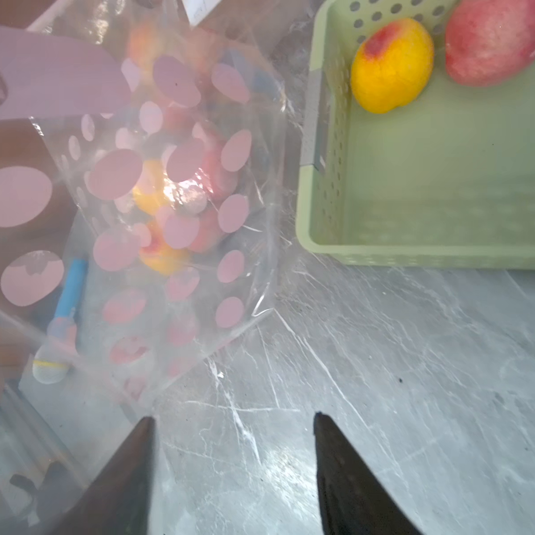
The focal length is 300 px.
what's the side-to-side gap from the fingers to the yellow fruit located at (x=394, y=58)
Options: left: 12.4 cm | right: 12.4 cm
right: 12.4 cm
What's the along-axis gap between the gripper tips and the green basket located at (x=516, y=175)?
Options: 9.0 cm | 16.7 cm
16.7 cm
How far ahead, along the approach direction, is the yellow fruit located at (x=394, y=58) from the gripper fingers?
Options: 5.2 cm | 21.9 cm | 13.5 cm | 8.4 cm
21.9 cm
